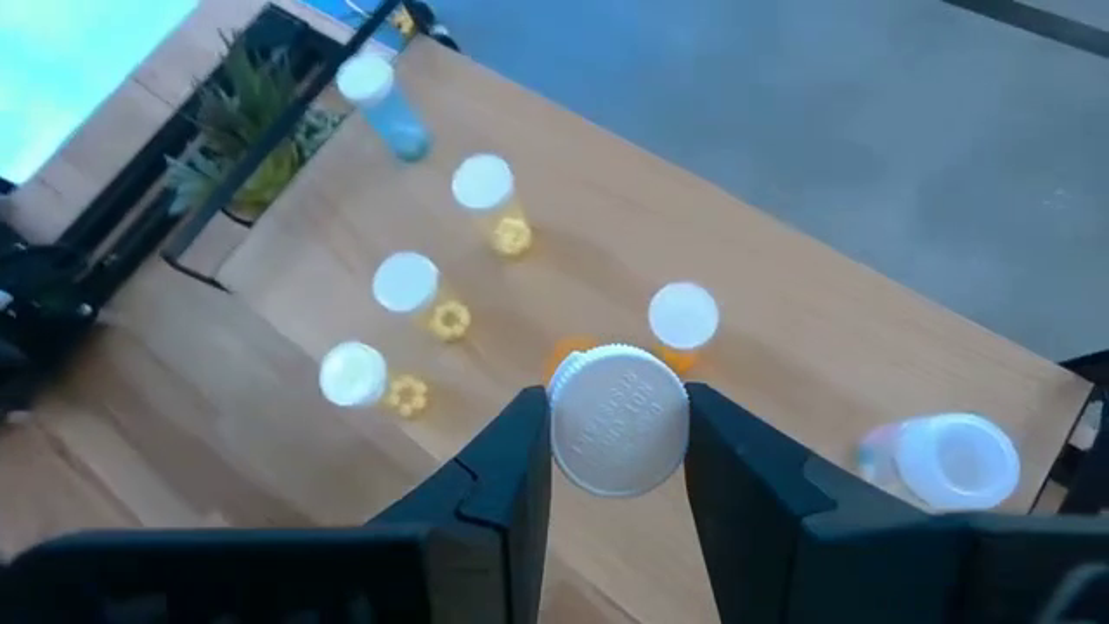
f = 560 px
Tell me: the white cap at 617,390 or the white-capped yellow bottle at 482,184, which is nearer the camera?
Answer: the white cap
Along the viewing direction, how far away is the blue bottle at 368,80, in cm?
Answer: ~26.9 centimetres
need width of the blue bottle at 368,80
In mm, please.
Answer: ~22 millimetres
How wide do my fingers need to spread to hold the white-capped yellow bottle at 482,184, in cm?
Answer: ~2.1 centimetres
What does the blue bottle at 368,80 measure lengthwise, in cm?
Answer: ~6.2 centimetres
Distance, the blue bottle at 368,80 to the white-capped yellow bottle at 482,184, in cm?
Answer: ~8.6 centimetres
